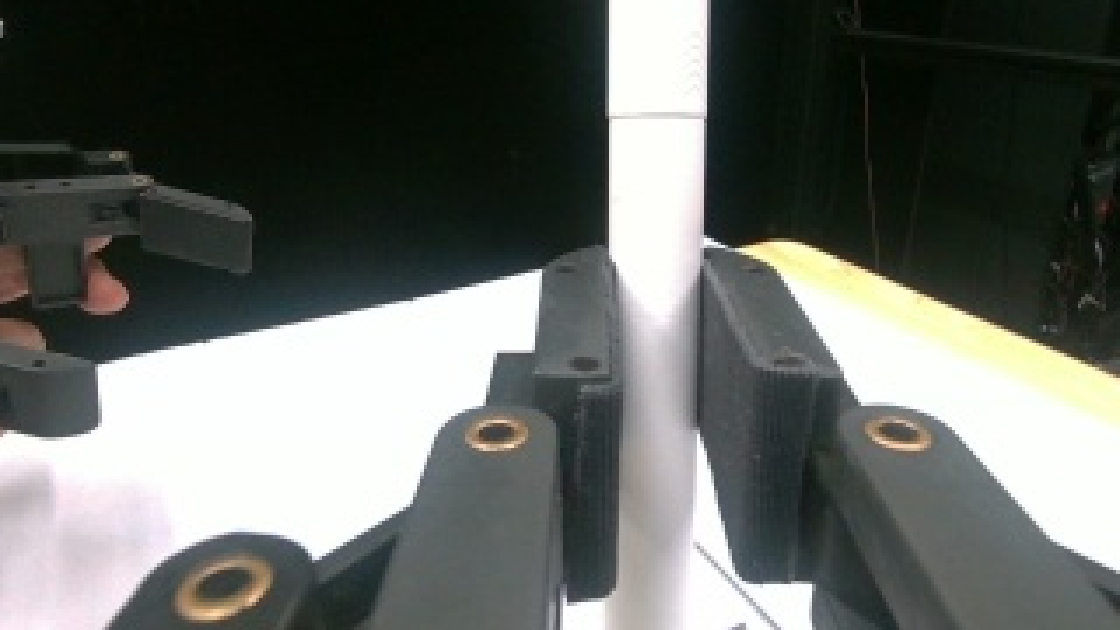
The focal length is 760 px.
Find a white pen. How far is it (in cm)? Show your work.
Location: (656, 197)
Edges: (619, 283), (699, 283)
Size in the image = 699 − 619 = 80 px
Actual size ≈ 1.0 cm
Depth = focal length × actual size ÷ size in the image = 760 × 1.0 ÷ 80 = 9.5 cm
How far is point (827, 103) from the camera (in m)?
1.418
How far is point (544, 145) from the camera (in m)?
1.116
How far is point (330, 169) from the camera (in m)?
0.958
